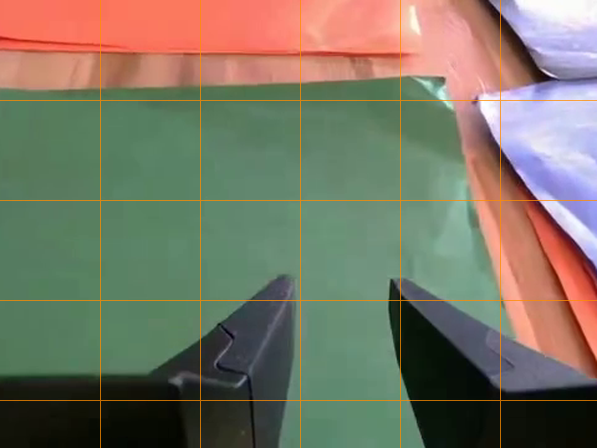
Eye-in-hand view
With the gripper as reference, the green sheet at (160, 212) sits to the left.
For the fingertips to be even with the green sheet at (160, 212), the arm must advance 9.4 centimetres.
